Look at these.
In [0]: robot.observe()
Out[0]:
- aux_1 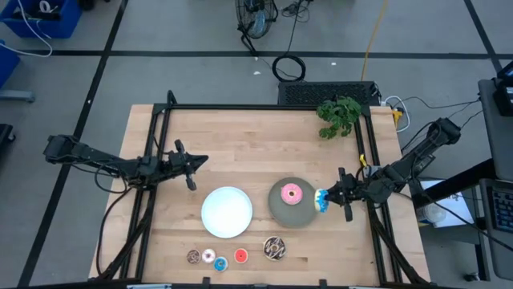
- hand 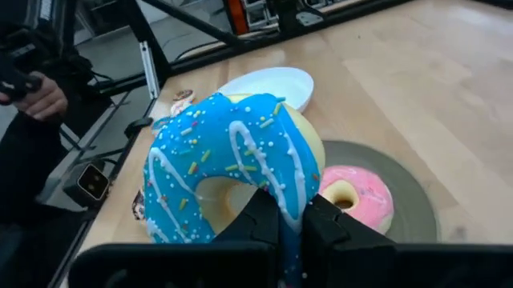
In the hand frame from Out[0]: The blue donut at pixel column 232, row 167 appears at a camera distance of 0.089 metres.
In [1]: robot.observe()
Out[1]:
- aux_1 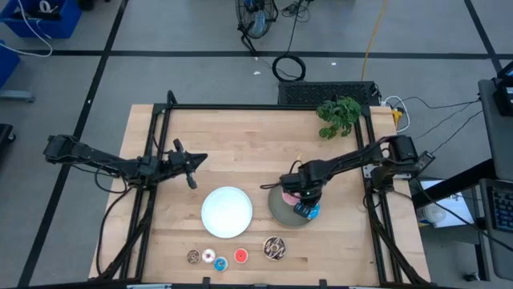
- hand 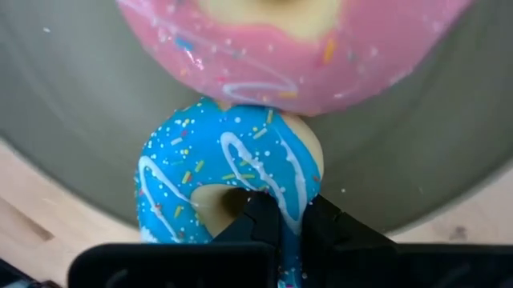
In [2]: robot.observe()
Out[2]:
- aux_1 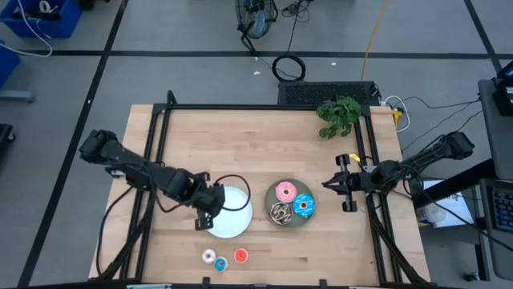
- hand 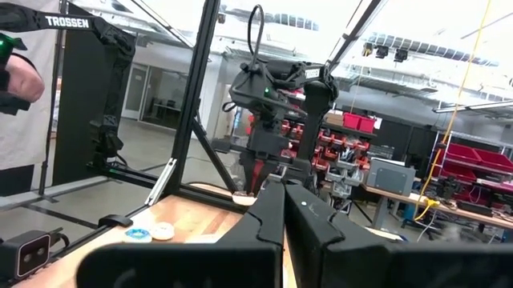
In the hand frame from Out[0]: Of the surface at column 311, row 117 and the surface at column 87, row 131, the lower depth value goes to the surface at column 311, row 117.
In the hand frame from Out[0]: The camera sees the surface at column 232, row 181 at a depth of 0.100 metres.
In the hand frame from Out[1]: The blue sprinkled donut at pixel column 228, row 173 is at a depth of 0.083 metres.
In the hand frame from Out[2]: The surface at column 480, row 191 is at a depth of 3.238 metres.
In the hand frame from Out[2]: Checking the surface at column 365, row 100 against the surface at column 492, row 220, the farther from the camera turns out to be the surface at column 365, row 100.
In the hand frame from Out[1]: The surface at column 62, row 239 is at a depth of 0.199 metres.
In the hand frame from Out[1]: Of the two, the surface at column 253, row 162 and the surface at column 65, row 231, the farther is the surface at column 65, row 231.
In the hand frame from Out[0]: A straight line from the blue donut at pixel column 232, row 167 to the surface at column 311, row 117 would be 0.312 metres long.
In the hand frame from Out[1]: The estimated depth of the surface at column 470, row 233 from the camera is 0.123 metres.
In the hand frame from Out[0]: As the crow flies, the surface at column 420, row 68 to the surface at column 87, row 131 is 3.087 metres.
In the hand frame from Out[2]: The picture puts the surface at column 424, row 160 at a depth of 3.487 metres.
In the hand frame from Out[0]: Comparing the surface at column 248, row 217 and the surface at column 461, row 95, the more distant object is the surface at column 461, row 95.
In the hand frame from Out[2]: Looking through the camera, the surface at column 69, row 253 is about 0.401 metres away.
